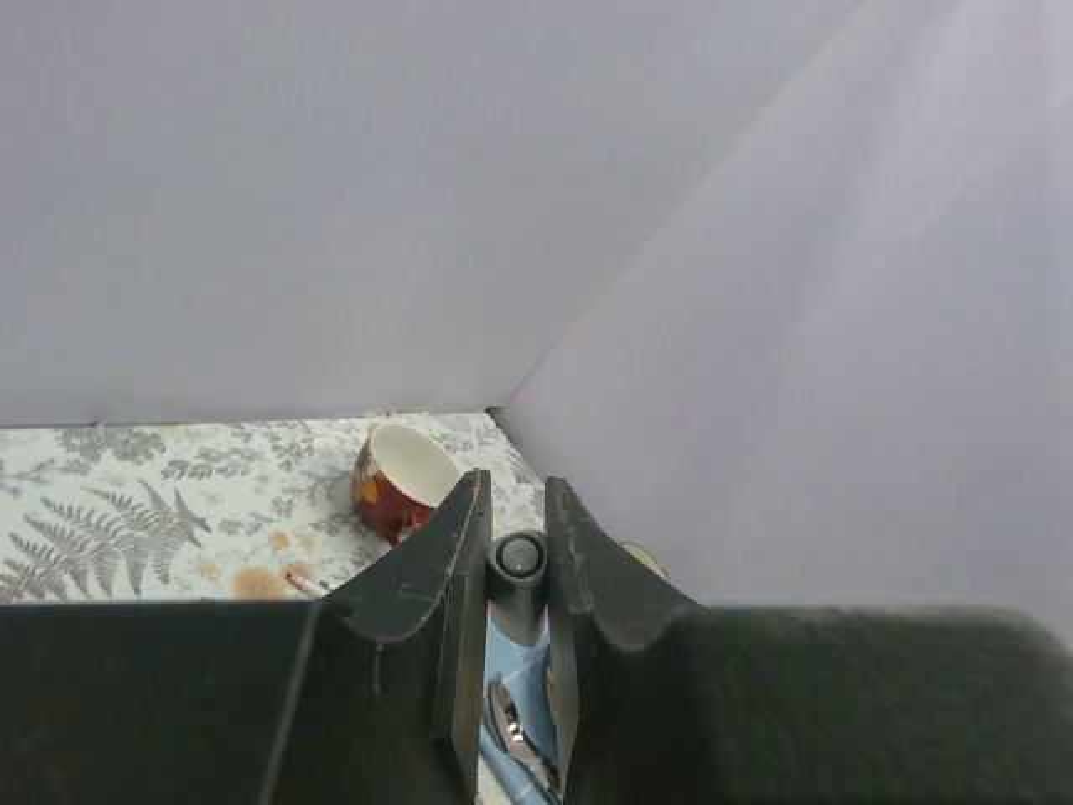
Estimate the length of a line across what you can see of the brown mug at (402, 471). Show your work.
Physical size ≈ 11.3 cm
Edge pixels: (362, 522), (430, 437)
Size in the image = √((430 - 362)² + (522 - 437)²) = 109 px
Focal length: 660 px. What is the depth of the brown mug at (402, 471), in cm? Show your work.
Distance = focal length × physical size / size in the image = 660 × 11.3 / 109 = 68.4 cm
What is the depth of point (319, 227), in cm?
54.1
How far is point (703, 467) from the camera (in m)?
0.892
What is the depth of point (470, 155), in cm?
58.6
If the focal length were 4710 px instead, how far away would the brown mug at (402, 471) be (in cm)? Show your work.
Distance = focal length × physical size / size in the image = 4710 × 11.3 / 109 = 488.3 cm
